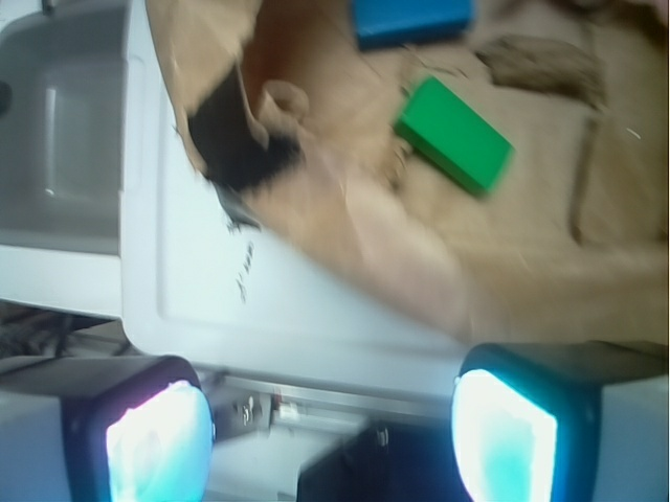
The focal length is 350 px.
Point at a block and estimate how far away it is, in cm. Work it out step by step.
Pixel: (436, 122)
Edges: (408, 99), (500, 174)
Apparent size = √((500 - 408)² + (174 - 99)²) = 119 px
Physical size ≈ 6.1 cm
Depth = focal length × physical size / apparent size = 350 × 6.1 / 119 = 17.9 cm
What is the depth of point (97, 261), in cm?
25.0
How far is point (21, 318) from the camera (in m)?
0.27
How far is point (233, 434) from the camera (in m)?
0.21
